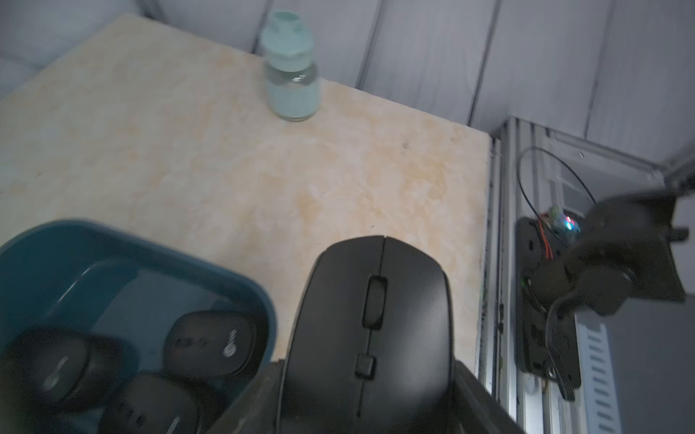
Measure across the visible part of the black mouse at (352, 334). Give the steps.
Real size ≈ 5.2 cm
Endpoints: (293, 334), (452, 334)
Apparent size = 452 − 293 = 159 px
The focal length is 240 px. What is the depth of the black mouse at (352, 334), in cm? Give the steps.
Distance = focal length × real size / apparent size = 240 × 5.2 / 159 = 7.8 cm
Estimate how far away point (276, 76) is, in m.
0.330
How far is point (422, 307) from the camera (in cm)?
8.1
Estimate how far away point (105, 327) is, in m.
0.233
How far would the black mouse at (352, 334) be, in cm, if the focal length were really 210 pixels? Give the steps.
Distance = focal length × real size / apparent size = 210 × 5.2 / 159 = 6.9 cm
